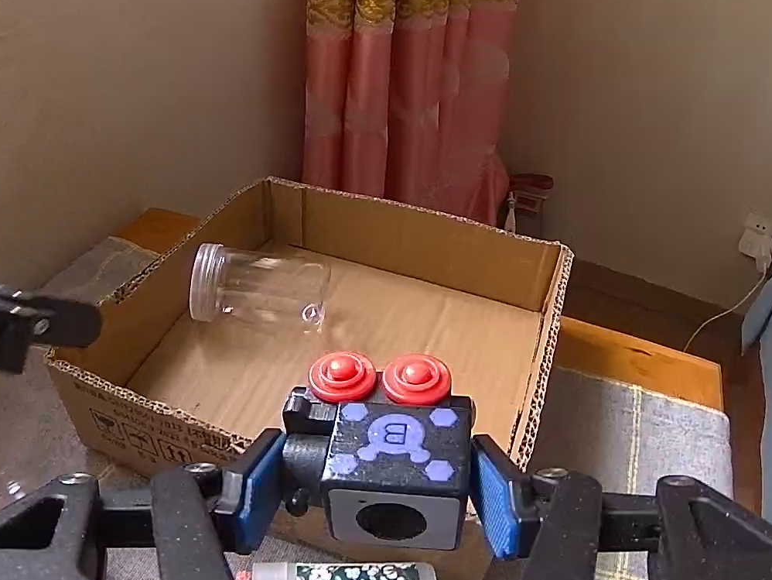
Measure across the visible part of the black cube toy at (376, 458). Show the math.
Real size ~ 3.8 cm
Edges: (373, 544), (379, 383)
Apparent size = sqrt((379 - 373)**2 + (544 - 383)**2) = 161 px
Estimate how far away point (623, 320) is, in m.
1.312
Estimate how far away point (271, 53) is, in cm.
67.6
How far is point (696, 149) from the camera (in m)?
1.122
